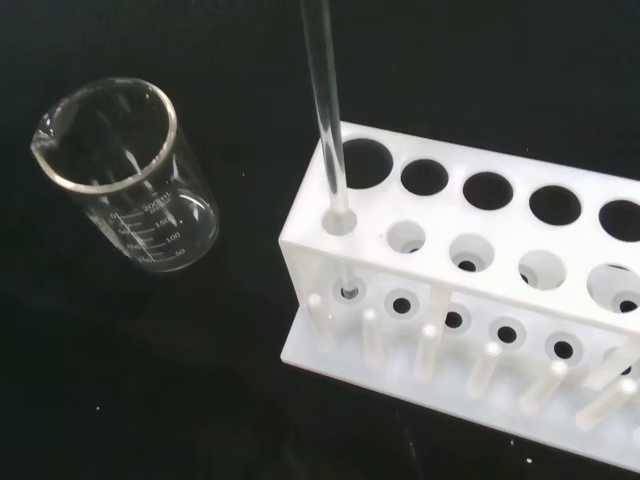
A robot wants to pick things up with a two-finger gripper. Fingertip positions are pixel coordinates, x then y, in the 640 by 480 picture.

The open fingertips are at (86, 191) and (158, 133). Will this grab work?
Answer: No

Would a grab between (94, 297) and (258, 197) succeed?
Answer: No

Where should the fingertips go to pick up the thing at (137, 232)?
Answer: [[46, 208], [201, 121]]

